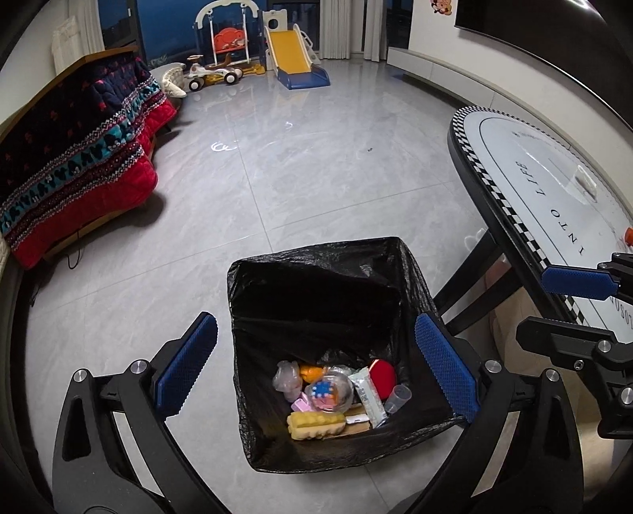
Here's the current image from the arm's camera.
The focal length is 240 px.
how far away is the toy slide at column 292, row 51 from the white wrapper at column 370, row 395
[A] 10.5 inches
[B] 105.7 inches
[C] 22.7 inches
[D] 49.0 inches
[B] 105.7 inches
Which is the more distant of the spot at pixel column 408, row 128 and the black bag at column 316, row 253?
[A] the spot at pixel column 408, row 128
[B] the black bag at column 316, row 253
[A] the spot at pixel column 408, row 128
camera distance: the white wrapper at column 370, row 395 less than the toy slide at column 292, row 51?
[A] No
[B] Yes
[B] Yes
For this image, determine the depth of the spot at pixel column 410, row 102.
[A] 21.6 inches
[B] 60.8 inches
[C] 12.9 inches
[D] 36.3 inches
[B] 60.8 inches
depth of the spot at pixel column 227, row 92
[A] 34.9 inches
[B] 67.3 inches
[B] 67.3 inches
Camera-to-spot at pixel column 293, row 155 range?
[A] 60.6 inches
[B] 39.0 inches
[B] 39.0 inches
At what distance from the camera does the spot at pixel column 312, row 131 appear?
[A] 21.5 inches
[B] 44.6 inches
[B] 44.6 inches
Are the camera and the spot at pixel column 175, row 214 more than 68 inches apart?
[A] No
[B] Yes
[A] No
